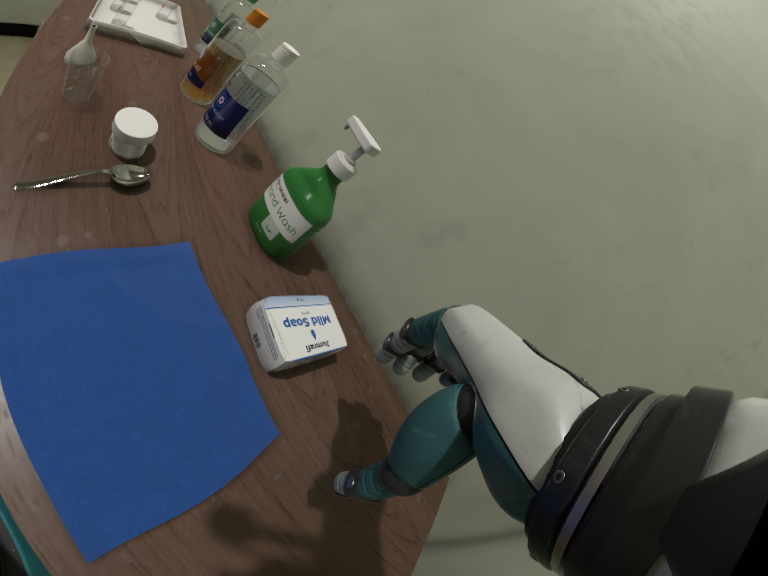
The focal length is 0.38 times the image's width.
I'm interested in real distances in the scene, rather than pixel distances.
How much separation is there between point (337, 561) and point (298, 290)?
0.944 ft

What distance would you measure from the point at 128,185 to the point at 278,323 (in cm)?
19.2

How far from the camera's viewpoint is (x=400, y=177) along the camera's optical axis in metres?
0.35

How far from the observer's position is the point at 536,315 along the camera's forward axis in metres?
0.31

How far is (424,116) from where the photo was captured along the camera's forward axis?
1.061 feet

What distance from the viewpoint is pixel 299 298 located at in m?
0.27

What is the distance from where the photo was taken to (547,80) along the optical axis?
0.828 feet

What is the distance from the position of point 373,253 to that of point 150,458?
0.33 metres

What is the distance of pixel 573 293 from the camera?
0.29 m

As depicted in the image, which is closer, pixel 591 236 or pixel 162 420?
pixel 162 420

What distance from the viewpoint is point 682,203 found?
207 millimetres

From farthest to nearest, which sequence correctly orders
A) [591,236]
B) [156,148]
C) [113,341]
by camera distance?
[591,236] > [156,148] > [113,341]

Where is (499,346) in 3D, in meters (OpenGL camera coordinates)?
(0.041, -0.021, -0.097)

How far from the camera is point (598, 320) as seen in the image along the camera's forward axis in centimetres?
27.9

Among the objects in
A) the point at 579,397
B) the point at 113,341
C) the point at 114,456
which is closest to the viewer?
the point at 579,397

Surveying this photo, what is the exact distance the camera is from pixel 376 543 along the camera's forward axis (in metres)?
0.21

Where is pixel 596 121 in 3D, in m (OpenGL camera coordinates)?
(0.254, 0.199, -0.239)

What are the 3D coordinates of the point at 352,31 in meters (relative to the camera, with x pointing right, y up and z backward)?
(-0.051, 0.413, -0.335)

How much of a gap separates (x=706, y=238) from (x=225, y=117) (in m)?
0.61

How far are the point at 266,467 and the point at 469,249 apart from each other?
12.07 inches

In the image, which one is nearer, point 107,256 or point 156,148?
point 107,256

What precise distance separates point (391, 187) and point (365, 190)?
0.123 ft

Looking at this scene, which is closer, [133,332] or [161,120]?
[133,332]
